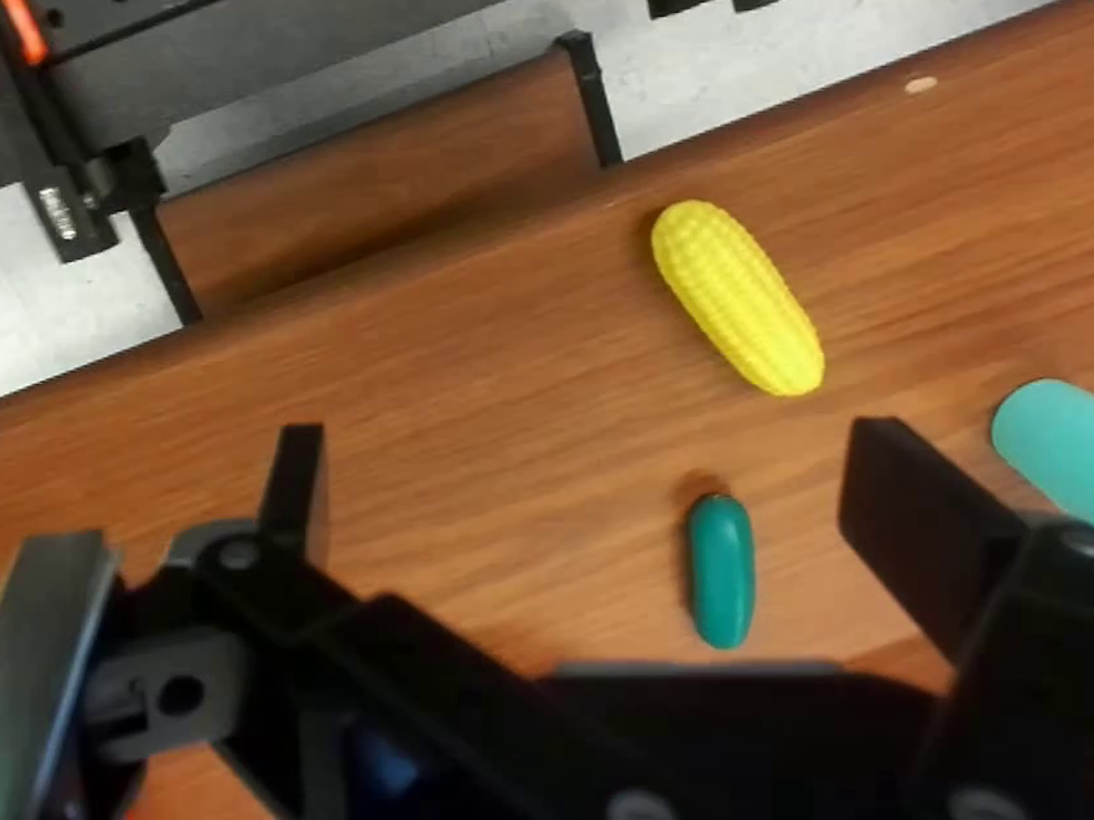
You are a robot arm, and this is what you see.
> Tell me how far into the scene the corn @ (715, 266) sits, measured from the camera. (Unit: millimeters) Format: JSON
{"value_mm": 336}
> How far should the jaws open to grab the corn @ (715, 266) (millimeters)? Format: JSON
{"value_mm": 33}
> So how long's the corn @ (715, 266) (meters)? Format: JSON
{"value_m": 0.089}
